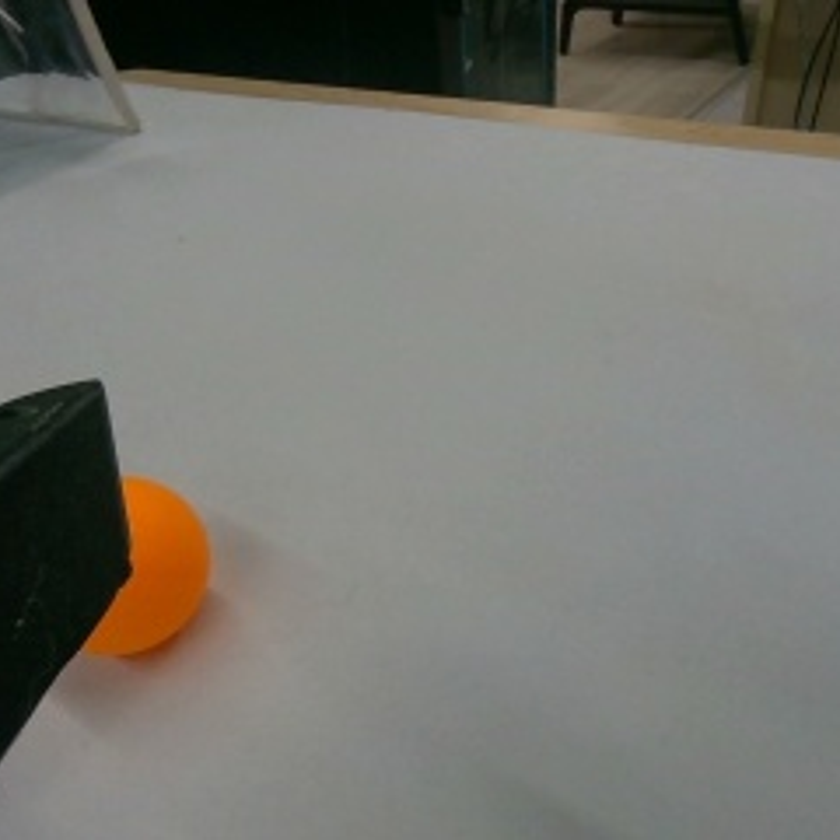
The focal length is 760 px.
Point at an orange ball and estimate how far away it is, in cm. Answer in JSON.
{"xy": [159, 600], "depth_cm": 15.9}
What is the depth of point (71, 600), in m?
0.077
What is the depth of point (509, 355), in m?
0.259
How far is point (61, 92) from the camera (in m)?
0.528
